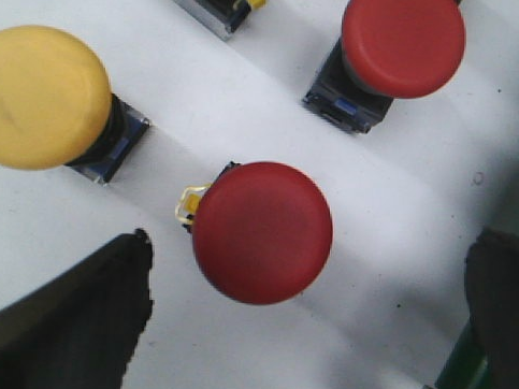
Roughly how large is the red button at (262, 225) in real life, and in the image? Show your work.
Physical size ~ 3.7 cm
Endpoints: (262, 162), (262, 303)
Apparent size = 303 - 162 = 141 px
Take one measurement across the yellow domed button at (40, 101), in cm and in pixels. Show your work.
Physical size ~ 3.7 cm
Endpoints: (40, 26), (40, 168)
Apparent size = 168 - 26 = 142 px
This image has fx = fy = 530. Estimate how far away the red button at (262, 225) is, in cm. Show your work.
Distance = focal length * physical size / apparent size = 530 * 3.7 / 141 = 13.9 cm
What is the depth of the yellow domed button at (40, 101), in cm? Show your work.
Distance = focal length * physical size / apparent size = 530 * 3.7 / 142 = 13.8 cm
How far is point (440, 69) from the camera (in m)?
0.156
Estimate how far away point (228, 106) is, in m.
0.218
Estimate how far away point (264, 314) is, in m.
0.212
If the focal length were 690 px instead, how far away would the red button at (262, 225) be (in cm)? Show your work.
Distance = focal length * physical size / apparent size = 690 * 3.7 / 141 = 18.1 cm
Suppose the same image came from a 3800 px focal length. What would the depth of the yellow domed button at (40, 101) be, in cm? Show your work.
Distance = focal length * physical size / apparent size = 3800 * 3.7 / 142 = 99.0 cm
